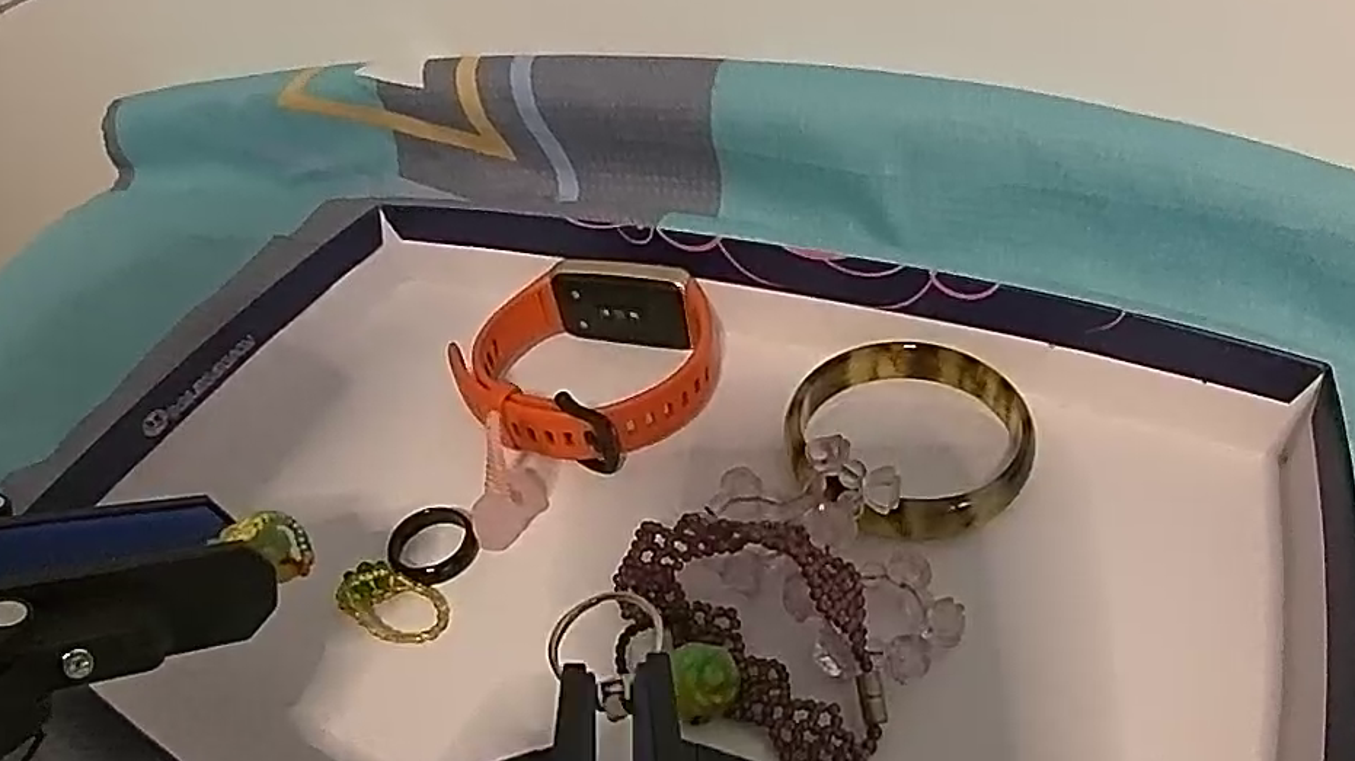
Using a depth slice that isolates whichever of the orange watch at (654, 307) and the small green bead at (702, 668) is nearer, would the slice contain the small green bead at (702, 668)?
yes

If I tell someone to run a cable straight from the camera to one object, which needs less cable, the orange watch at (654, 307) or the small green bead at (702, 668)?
the small green bead

